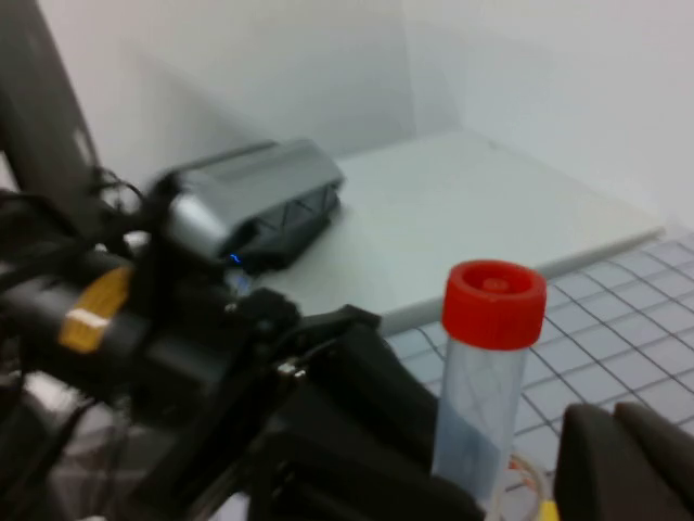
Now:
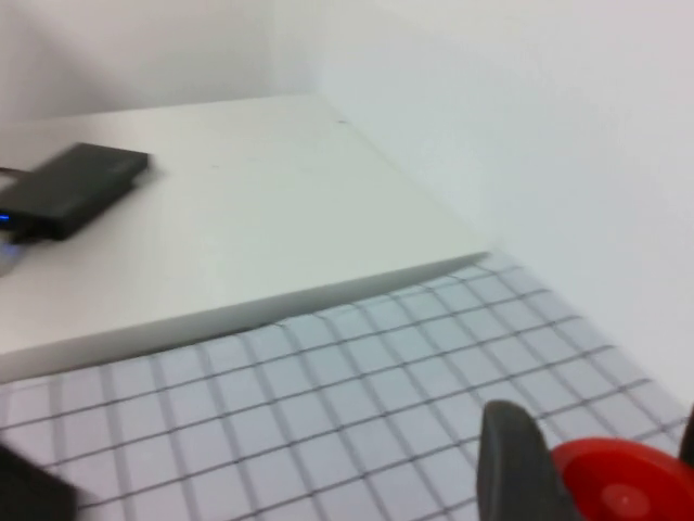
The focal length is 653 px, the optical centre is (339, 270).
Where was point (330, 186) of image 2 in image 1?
[496, 197]
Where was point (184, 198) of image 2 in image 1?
[372, 225]
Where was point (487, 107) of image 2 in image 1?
[640, 97]
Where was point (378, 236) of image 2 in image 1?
[552, 229]
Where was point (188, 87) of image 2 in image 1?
[350, 142]
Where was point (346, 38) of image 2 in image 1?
[490, 70]
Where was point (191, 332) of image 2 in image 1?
[403, 325]
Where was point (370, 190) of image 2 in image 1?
[535, 194]
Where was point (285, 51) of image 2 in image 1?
[431, 96]
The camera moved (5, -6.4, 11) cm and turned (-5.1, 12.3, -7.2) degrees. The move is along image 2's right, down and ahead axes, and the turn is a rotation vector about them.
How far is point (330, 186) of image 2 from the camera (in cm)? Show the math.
Match in image 1: (496, 197)
Lens distortion: small
With the camera's turn undone = (496, 197) rotated by (5.1, -12.3, 7.2) degrees = (366, 152)
Disparity in x = 366 - 330 = 36 px
Pixels from centre = 366 - 339 = 27 px
Depth = (focal length * move right - pixels from centre * move ahead) / disparity = (653 * 5 - 27 * 11) / 36 = (3265 - 297) / 36 = 2968 / 36 = 82.4 cm
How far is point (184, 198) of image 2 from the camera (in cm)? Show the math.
Match in image 1: (372, 225)
Lens distortion: small
With the camera's turn undone = (372, 225) rotated by (5.1, -12.3, 7.2) degrees = (240, 161)
Disparity in x = 240 - 184 = 56 px
Pixels from centre = 240 - 339 = -99 px
Depth = (focal length * move right - pixels from centre * move ahead) / disparity = (653 * 5 - (-99) * 11) / 56 = (3265 - (-1089)) / 56 = 4354 / 56 = 77.8 cm
